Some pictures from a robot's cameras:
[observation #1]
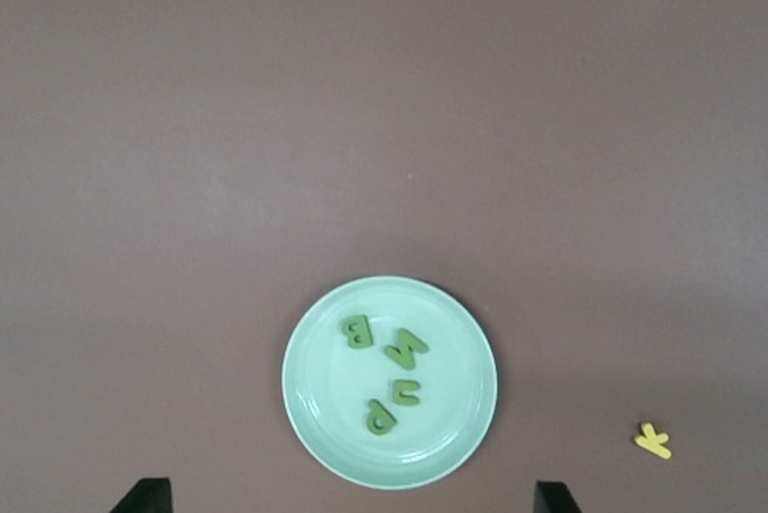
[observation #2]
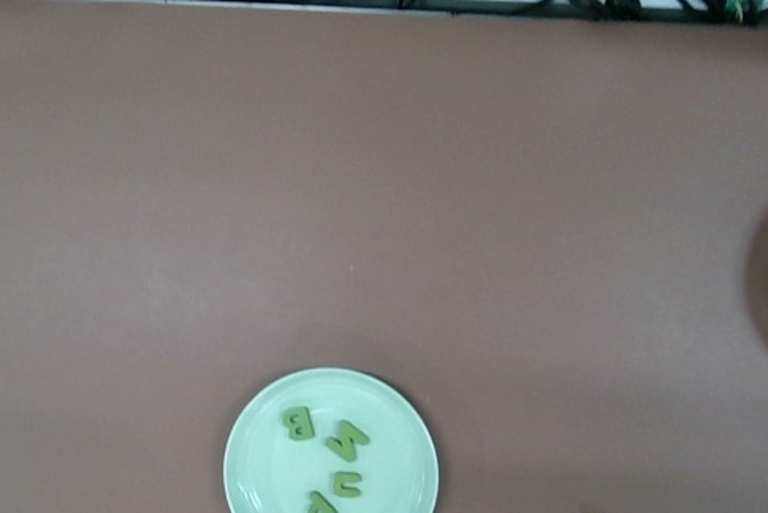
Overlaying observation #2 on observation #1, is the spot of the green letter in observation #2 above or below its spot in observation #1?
below
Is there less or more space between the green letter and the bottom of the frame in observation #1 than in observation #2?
more
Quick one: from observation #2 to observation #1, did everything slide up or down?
up
